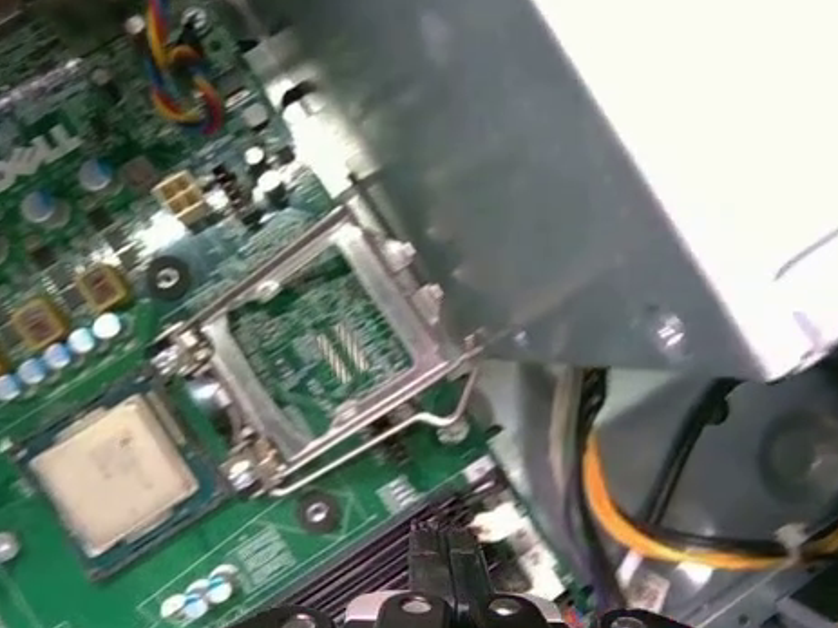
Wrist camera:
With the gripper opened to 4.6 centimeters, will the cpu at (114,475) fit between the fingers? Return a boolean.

true

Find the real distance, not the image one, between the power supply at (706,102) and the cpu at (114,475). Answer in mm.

about 171 millimeters

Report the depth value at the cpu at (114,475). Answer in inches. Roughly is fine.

about 7 inches

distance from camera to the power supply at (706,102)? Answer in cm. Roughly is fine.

about 6 centimeters

